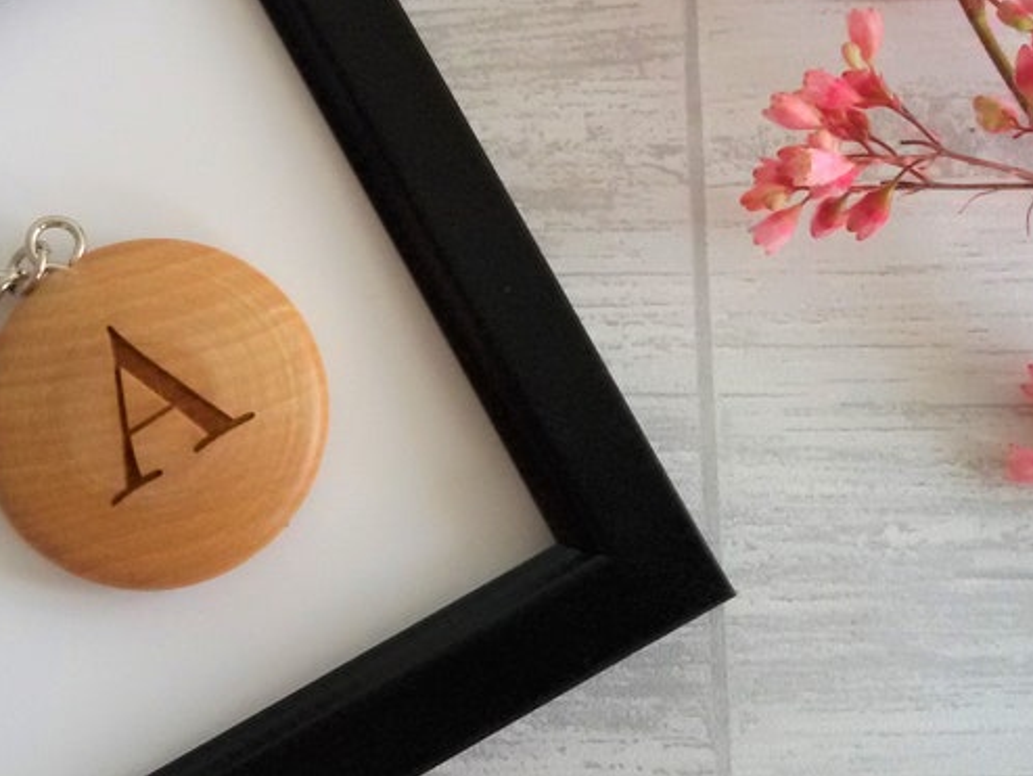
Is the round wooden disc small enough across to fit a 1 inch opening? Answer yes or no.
no
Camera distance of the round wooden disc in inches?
about 10.5 inches
